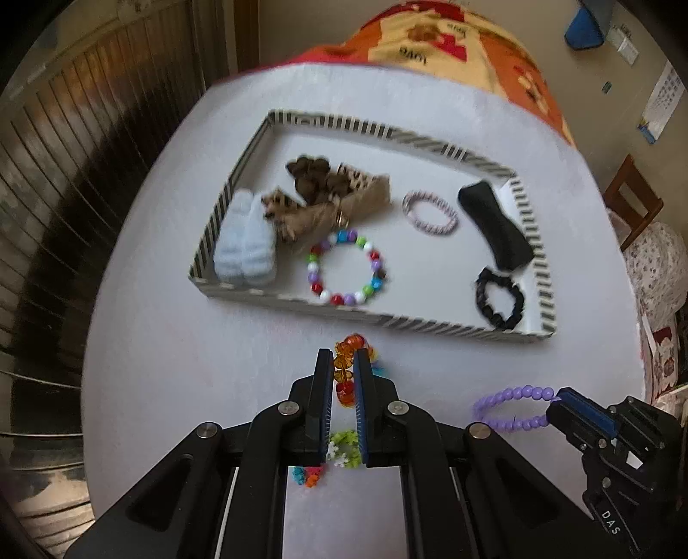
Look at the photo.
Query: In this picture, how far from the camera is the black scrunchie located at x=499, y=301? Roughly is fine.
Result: 9 in.
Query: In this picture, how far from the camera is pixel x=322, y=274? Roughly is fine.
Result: 9 in.
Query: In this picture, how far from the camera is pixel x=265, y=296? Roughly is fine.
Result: 7 in.
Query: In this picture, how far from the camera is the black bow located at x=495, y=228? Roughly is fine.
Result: 10 in.
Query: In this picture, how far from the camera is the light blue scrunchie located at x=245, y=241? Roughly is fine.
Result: 7 in.
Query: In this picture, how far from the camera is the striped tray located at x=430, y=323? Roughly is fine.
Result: 7 in.
